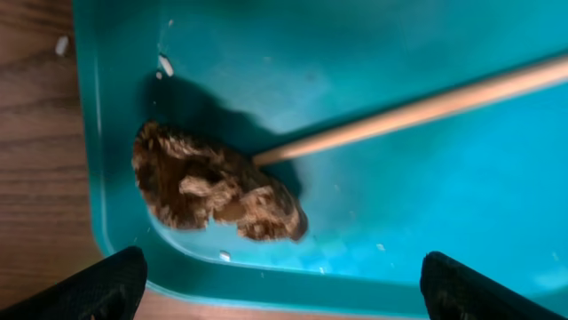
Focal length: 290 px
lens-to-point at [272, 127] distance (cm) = 11
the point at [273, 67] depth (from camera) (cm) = 9
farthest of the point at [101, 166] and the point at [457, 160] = point at [457, 160]
